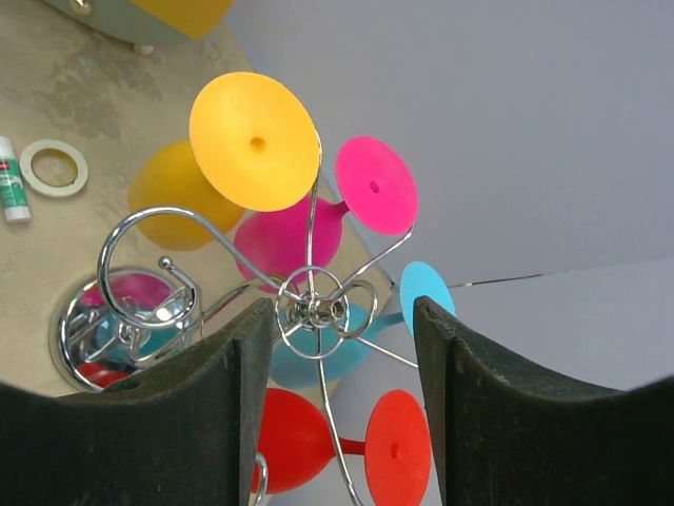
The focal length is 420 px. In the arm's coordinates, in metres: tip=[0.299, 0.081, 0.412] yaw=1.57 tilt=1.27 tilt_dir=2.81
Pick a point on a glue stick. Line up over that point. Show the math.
Glue stick: at (13, 194)
Spot straight below the gripper: (63, 338)
Gap right in the picture ≈ -0.061 m
Gap up in the picture ≈ 0.135 m
Picture right, in the arm's axes = (cos(yaw), sin(yaw)) = (cos(1.57), sin(1.57)) = (0.001, 1.000)
Picture up, in the arm's axes = (-sin(yaw), cos(yaw)) = (-1.000, 0.001)
Move = gap right · picture right + gap up · picture up = -0.061 · (0.001, 1.000) + 0.135 · (-1.000, 0.001) = (-0.135, -0.061) m
Target = tip + move = (0.299, 0.081) + (-0.135, -0.061) = (0.164, 0.020) m
Length of the move = √((-0.135)² + (-0.061)²) = 0.148 m
Lined up already (within 0.02 m)? 0.148 ≥ 0.02, so no
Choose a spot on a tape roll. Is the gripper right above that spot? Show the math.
Tape roll: at (47, 144)
Spot straight below the gripper: (63, 338)
Gap right in the picture ≈ -0.040 m
Gap up in the picture ≈ 0.200 m
Picture right, in the arm's axes = (cos(yaw), sin(yaw)) = (cos(1.57), sin(1.57)) = (0.001, 1.000)
Picture up, in the arm's axes = (-sin(yaw), cos(yaw)) = (-1.000, 0.001)
Move = gap right · picture right + gap up · picture up = -0.040 · (0.001, 1.000) + 0.200 · (-1.000, 0.001) = (-0.200, -0.040) m
Target = tip + move = (0.299, 0.081) + (-0.200, -0.040) = (0.099, 0.041) m
Length of the move = √((-0.200)² + (-0.040)²) = 0.204 m
Lined up (within 0.02 m)? 0.204 ≥ 0.02, so no
